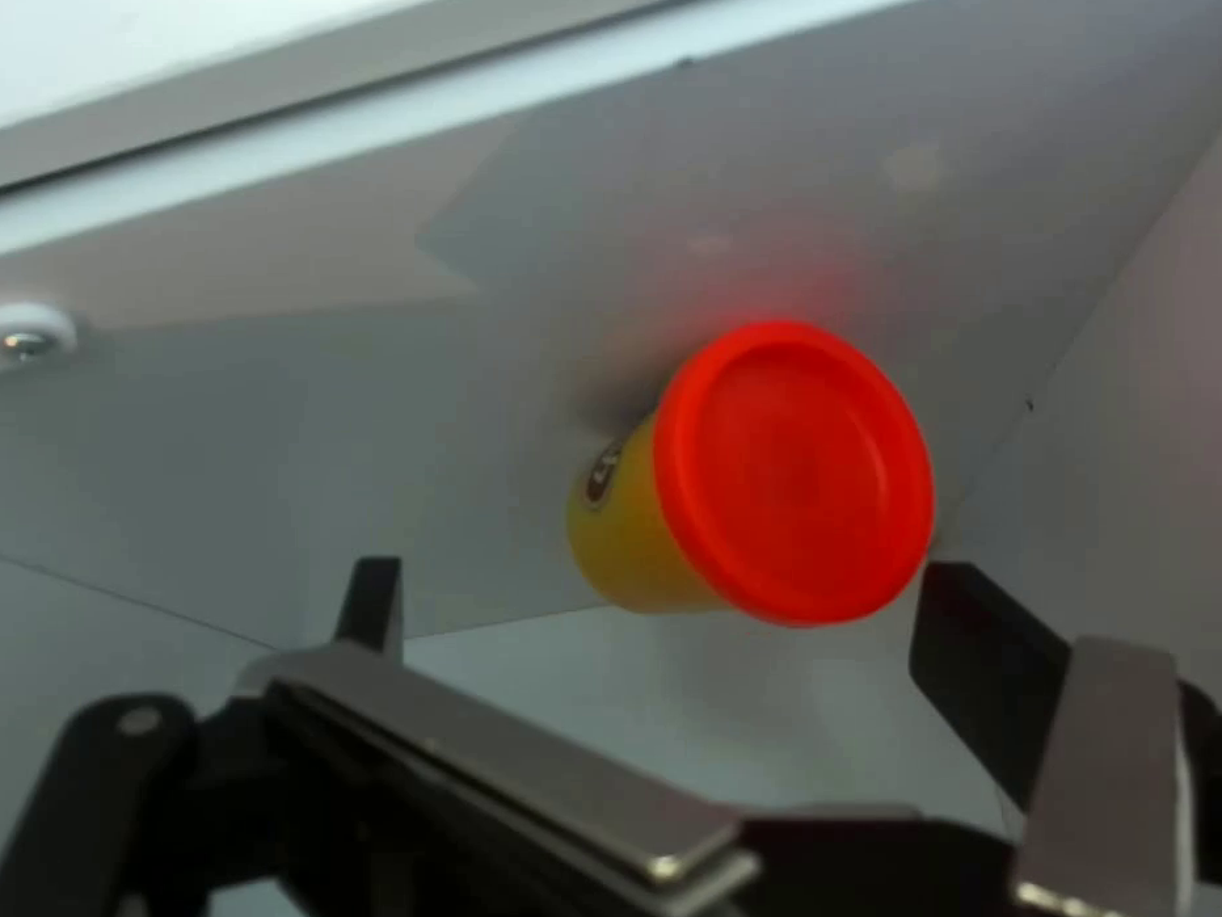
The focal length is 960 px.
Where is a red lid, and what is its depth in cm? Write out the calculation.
Position in the image: (799, 472)
Edge pixels: (759, 324), (825, 621)
Apparent size = sqrt((825 - 759)^2 + (621 - 324)^2) = 304 px
Physical size ≈ 5.0 cm
Depth = focal length * physical size / apparent size = 960 * 5.0 / 304 = 15.8 cm
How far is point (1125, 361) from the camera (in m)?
0.164
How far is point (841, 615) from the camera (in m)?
0.154
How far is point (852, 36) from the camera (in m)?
0.105
